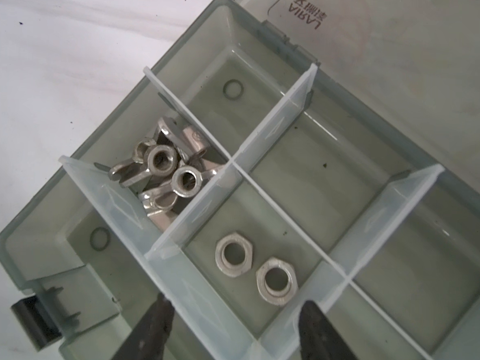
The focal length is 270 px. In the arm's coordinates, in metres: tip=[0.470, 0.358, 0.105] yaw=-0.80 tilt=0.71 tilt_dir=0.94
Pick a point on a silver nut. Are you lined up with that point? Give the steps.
Silver nut: pixel (234, 238)
Where the gripper would land if lowered straight down: (247, 275)
Error right in the image ≈ -0.007 m
Error up in the image ≈ 0.022 m
Image right, in the arm's axes = (cos(yaw), sin(yaw)) = (cos(-0.80), sin(-0.80)) = (0.697, -0.717)
Image up, in the arm's axes = (-sin(yaw), cos(yaw)) = (0.717, 0.697)
Move = error right × image right + error up × image up = -0.007 × (0.697, -0.717) + 0.022 × (0.717, 0.697) = (0.011, 0.020) m
Goal = tip + move = (0.470, 0.358) + (0.011, 0.020) = (0.481, 0.378) m
Length of the move = √(0.011² + 0.020²) = 0.023 m
Lined up (within 0.02 m)? 0.023 ≥ 0.02, so no
